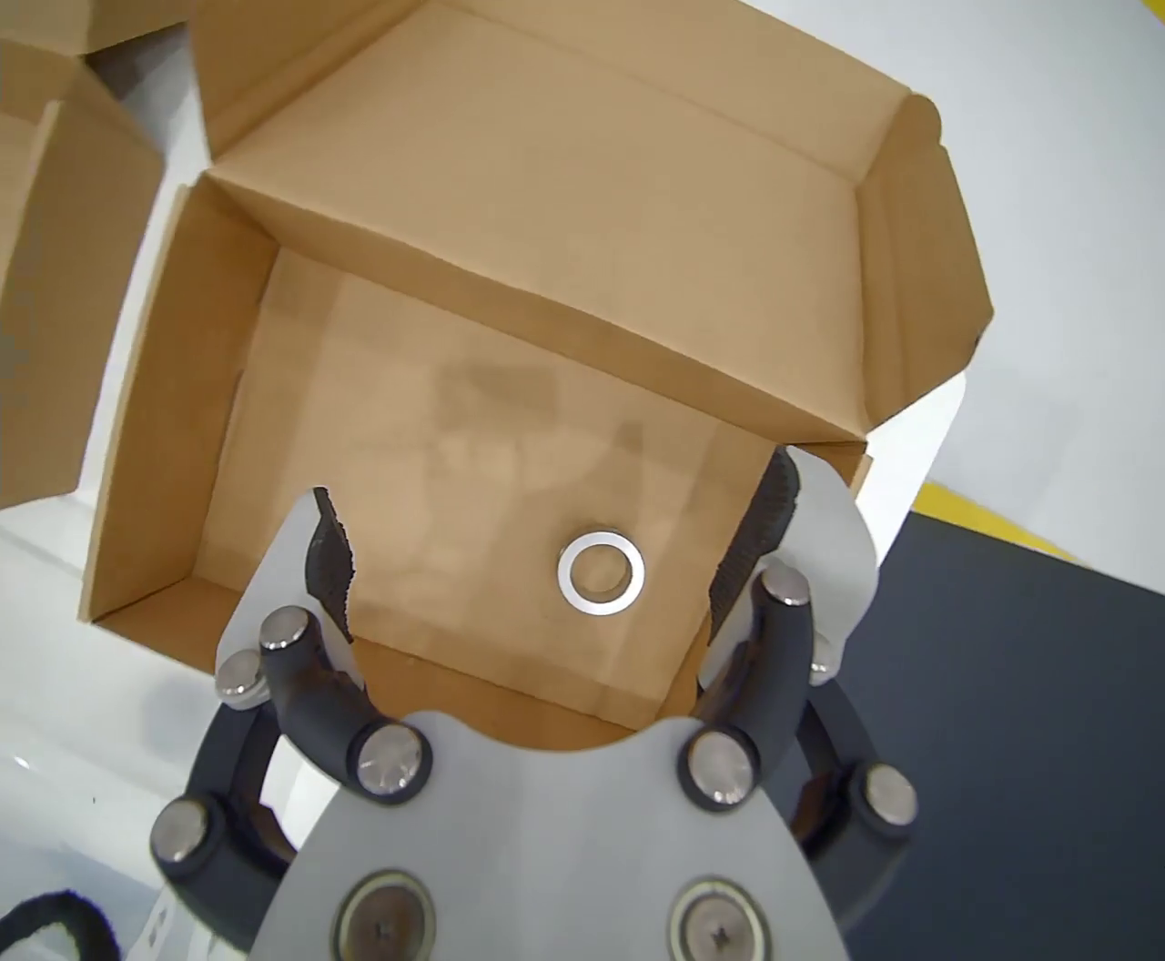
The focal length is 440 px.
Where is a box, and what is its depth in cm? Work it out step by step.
Location: (515, 275)
Opposite edges: (155, 281), (881, 420)
Span in pixels = √((881 − 155)² + (420 − 281)²) = 739 px
True span ≈ 31.8 cm
Distance = focal length × true span ÷ span in pixels = 440 × 31.8 ÷ 739 = 18.9 cm
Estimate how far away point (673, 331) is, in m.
0.18
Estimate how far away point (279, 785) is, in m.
0.28
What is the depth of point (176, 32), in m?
0.21
